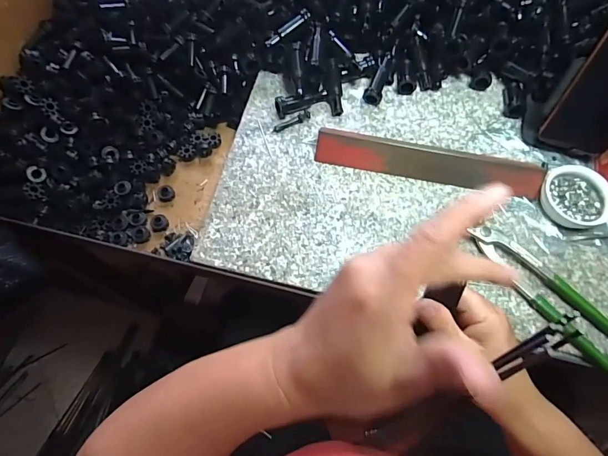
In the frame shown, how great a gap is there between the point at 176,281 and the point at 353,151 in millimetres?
762

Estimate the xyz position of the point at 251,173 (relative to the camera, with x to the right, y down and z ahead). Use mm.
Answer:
(-62, -65, 454)

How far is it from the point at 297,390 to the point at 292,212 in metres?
0.254

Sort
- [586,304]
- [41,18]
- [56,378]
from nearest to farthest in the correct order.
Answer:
[586,304] → [41,18] → [56,378]

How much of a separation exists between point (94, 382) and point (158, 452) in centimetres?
105.5

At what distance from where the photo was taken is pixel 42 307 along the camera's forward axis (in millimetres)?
1098

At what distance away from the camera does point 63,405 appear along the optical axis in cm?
109.7

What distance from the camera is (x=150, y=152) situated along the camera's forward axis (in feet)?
1.543

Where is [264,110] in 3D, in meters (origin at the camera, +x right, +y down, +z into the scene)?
(-0.051, -0.150, 0.491)

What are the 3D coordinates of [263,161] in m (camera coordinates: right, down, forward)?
(-0.048, -0.080, 0.461)

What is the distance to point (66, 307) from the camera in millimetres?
1111

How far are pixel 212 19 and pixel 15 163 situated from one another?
0.285 m

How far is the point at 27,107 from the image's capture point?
1.411ft

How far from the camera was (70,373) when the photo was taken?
1129 mm

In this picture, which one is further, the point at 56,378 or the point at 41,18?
the point at 56,378

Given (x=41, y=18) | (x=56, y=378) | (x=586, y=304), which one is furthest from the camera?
(x=56, y=378)

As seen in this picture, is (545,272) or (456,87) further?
(456,87)

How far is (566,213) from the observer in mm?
432

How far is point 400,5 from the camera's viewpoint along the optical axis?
0.509 meters

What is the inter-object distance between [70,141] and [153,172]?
95 mm

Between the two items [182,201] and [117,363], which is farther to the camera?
[117,363]

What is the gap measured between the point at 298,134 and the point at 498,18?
0.296 metres

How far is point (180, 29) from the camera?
1.591 ft
